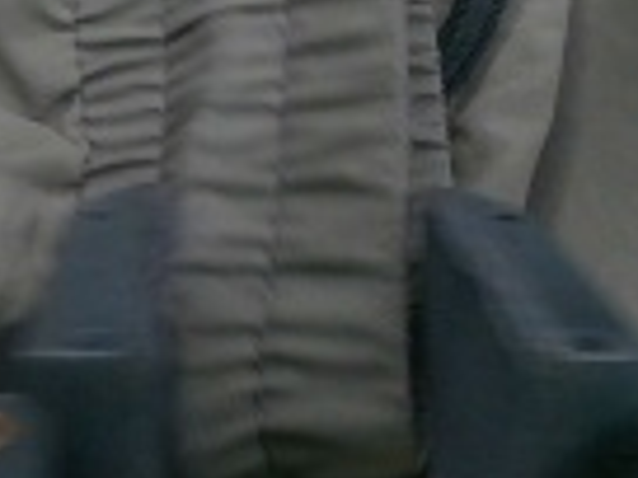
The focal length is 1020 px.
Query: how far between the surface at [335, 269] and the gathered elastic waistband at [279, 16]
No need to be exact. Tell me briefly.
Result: Roughly 0.04 m.
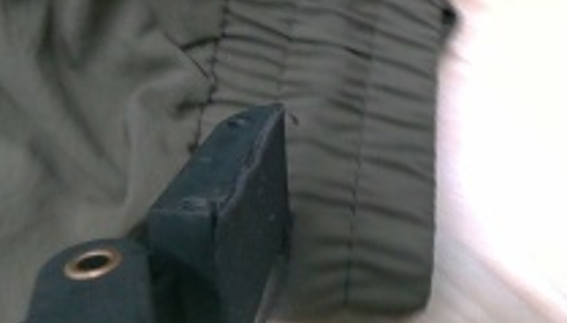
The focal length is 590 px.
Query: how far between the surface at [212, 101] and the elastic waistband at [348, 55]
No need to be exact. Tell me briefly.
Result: Roughly 0.03 m.
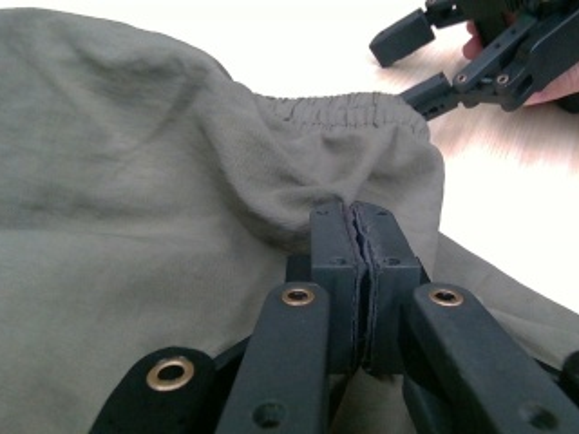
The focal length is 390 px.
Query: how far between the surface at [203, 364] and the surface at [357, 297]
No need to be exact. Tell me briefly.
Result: Roughly 0.04 m.
